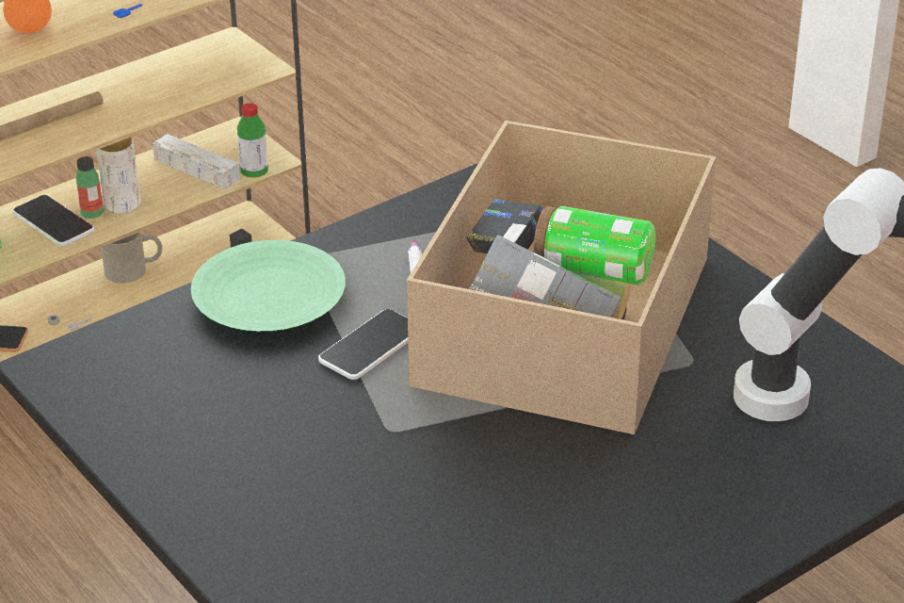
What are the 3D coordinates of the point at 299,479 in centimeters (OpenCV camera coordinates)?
(-18.6, 21.7, 234.8)

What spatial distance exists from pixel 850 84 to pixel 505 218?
1668mm

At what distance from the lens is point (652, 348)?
241.0cm

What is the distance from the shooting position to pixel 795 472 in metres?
2.35

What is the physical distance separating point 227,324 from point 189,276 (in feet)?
3.95

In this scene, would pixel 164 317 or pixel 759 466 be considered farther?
pixel 164 317

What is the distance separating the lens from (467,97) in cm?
429.8

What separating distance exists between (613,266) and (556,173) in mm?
308

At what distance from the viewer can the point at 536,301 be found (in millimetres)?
2429

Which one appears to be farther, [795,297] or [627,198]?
[627,198]

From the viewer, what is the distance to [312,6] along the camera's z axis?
15.256ft

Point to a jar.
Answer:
(596, 244)

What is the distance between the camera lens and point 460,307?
2.38 metres

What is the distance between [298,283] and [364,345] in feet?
0.58

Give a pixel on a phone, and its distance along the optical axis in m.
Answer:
(367, 345), 2.545 m

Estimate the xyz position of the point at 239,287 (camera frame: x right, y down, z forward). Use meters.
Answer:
(-0.293, -0.019, 2.657)

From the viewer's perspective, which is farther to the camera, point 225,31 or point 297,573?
point 225,31

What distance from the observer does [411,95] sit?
4307 millimetres

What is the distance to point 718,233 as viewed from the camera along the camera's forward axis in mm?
3864
